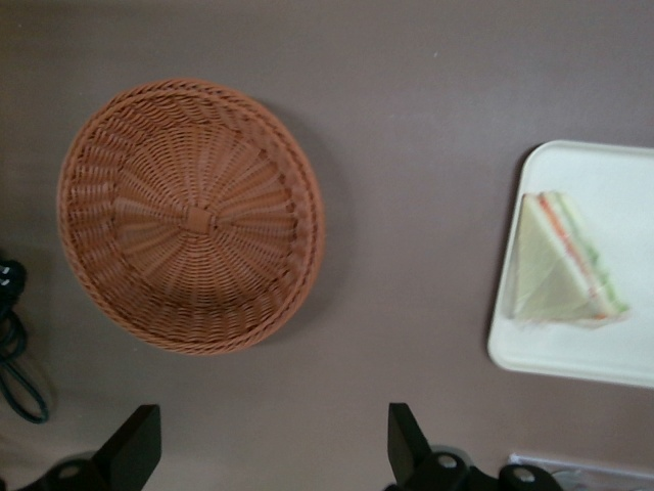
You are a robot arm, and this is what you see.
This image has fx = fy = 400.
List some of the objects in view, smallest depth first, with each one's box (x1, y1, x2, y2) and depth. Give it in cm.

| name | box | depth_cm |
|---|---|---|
| white tray | [488, 141, 654, 387] | 42.7 |
| sandwich | [513, 191, 628, 324] | 44.0 |
| brown wicker basket | [58, 79, 325, 354] | 45.6 |
| black coiled cable | [0, 261, 49, 423] | 48.4 |

